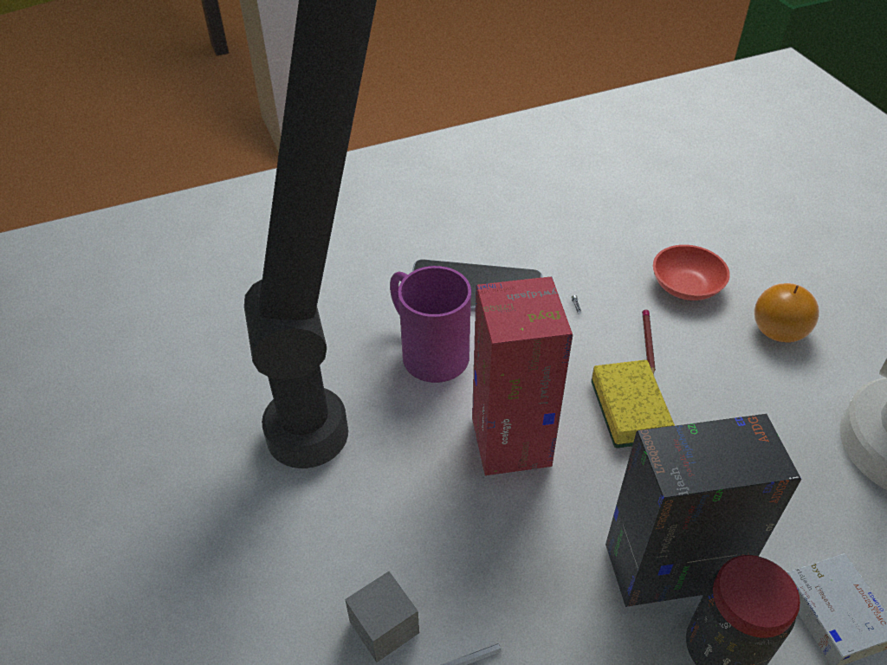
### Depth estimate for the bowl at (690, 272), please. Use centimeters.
about 98.3 cm

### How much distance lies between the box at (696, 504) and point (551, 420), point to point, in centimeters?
about 18.0 cm

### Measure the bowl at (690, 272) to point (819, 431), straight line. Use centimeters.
about 24.6 cm

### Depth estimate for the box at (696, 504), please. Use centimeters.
about 59.0 cm

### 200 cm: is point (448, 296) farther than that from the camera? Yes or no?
no

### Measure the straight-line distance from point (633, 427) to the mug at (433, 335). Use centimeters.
about 21.5 cm

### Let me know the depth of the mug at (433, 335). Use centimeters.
about 82.1 cm

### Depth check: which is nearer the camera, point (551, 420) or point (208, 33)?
point (551, 420)

